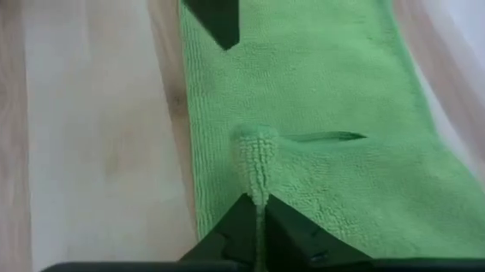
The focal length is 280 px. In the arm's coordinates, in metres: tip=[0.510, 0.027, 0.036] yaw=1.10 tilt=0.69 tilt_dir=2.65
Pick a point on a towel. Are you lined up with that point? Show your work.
Towel: pixel (254, 167)
Going straight down, the gripper lands at: (246, 216)
Offset right in the picture ≈ -0.001 m
Offset up in the picture ≈ 0.012 m
Picture right, in the arm's axes = (cos(yaw), sin(yaw)) = (cos(1.10), sin(1.10)) = (0.454, 0.891)
Picture up, in the arm's axes = (-sin(yaw), cos(yaw)) = (-0.891, 0.454)
Move = offset right × picture right + offset up × picture up = -0.001 × (0.454, 0.891) + 0.012 × (-0.891, 0.454) = (-0.011, 0.005) m
Target = tip + move = (0.510, 0.027) + (-0.011, 0.005) = (0.499, 0.032) m
Length of the move = √((-0.011)² + 0.005²) = 0.012 m
Lined up (within 0.02 m)? 0.012 < 0.02, so yes
